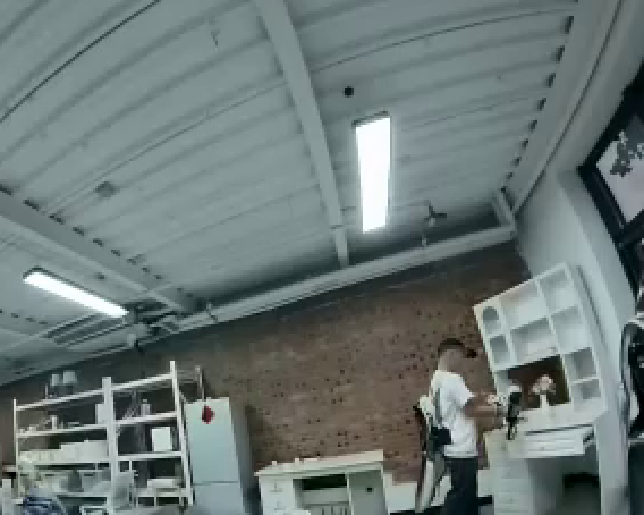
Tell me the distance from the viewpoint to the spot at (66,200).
204cm
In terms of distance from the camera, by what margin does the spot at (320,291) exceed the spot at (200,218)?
120cm
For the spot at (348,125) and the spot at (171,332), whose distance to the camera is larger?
the spot at (171,332)
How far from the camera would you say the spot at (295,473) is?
286cm
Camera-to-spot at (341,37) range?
185cm
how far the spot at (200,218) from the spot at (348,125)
136cm
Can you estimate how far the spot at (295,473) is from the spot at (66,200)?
310cm
